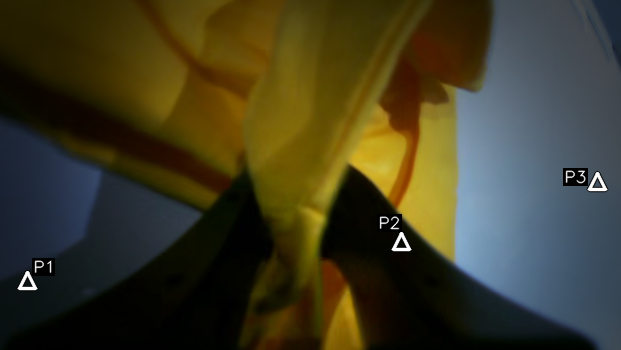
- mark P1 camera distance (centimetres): 9.6
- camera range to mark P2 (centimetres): 7.0
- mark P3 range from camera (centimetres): 49.0
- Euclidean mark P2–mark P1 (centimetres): 12.2
